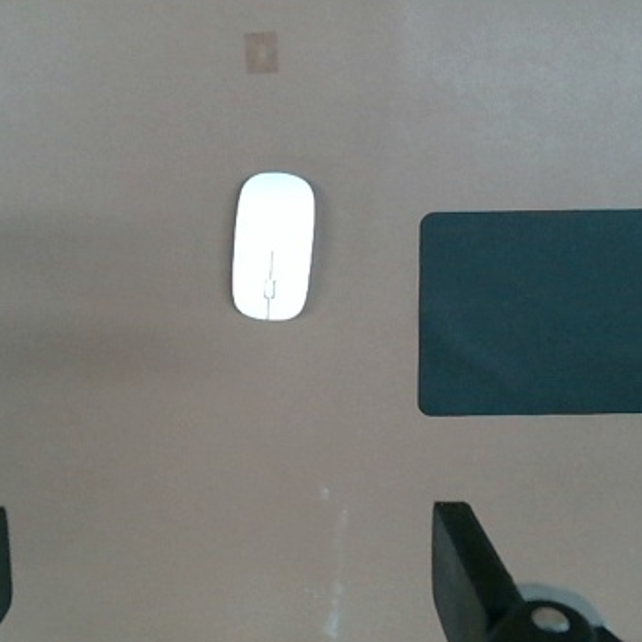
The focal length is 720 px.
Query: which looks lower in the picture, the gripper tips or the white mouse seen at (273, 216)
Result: the gripper tips
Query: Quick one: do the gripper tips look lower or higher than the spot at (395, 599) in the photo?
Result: higher
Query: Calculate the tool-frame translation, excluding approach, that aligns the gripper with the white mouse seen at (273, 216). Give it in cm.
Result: right: 1.3 cm, up: 5.2 cm
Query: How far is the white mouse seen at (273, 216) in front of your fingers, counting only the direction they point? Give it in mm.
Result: 379 mm
